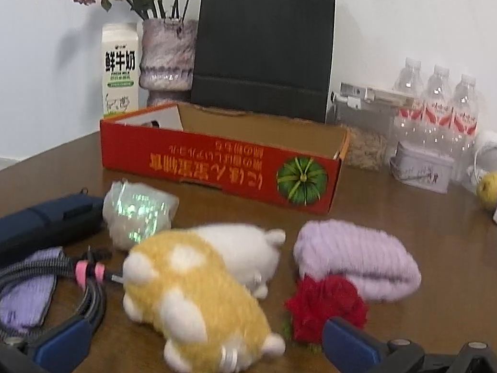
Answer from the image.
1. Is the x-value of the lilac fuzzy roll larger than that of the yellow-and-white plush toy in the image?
Yes
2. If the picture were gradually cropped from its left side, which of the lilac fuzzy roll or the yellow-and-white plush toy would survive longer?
The lilac fuzzy roll
